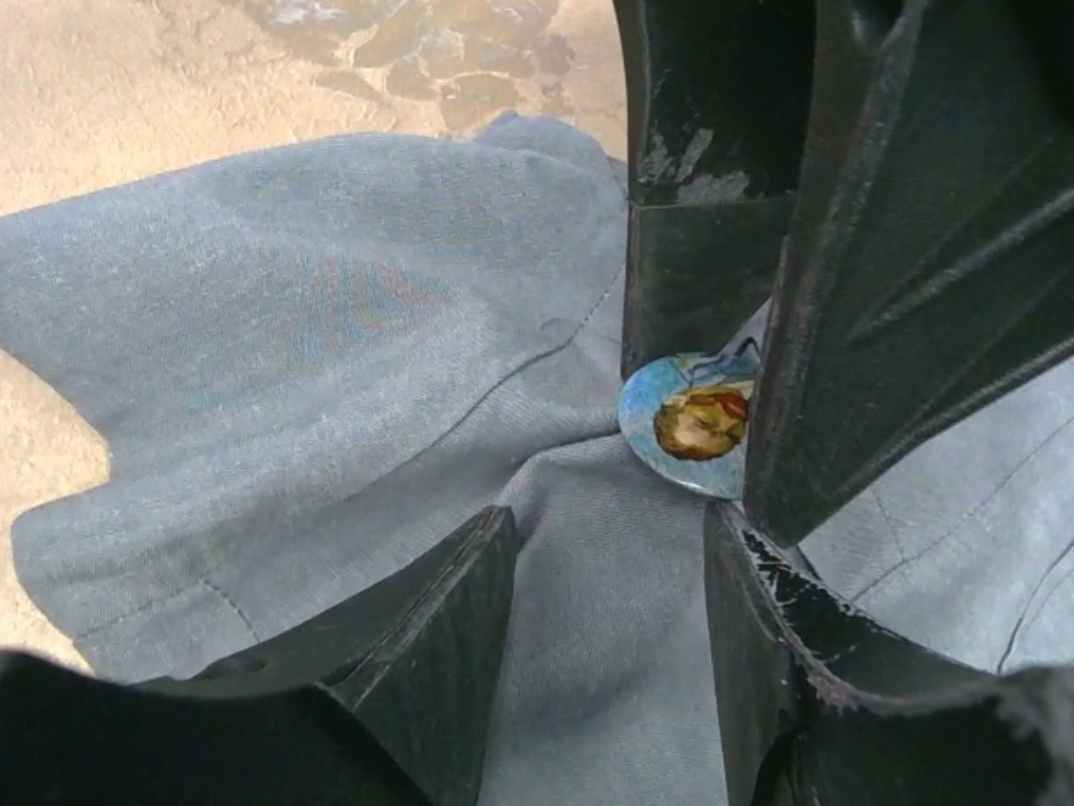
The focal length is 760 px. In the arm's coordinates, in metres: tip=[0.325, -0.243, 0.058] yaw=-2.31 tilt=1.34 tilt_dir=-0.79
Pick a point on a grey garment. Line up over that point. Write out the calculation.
Grey garment: at (314, 314)
Going straight down, the gripper lands at: (589, 552)
Error right in the picture ≈ -0.065 m
Error up in the picture ≈ 0.043 m
Picture right, in the arm's axes = (cos(yaw), sin(yaw)) = (cos(-2.31), sin(-2.31)) = (-0.674, -0.739)
Picture up, in the arm's axes = (-sin(yaw), cos(yaw)) = (0.739, -0.674)
Move = error right * picture right + error up * picture up = -0.065 * (-0.674, -0.739) + 0.043 * (0.739, -0.674) = (0.076, 0.019) m
New position = tip + move = (0.325, -0.243) + (0.076, 0.019) = (0.401, -0.224) m
Length of the move = sqrt(0.076^2 + 0.019^2) = 0.078 m
Lined up before the move (within 0.02 m)? 0.078 >= 0.02, so no
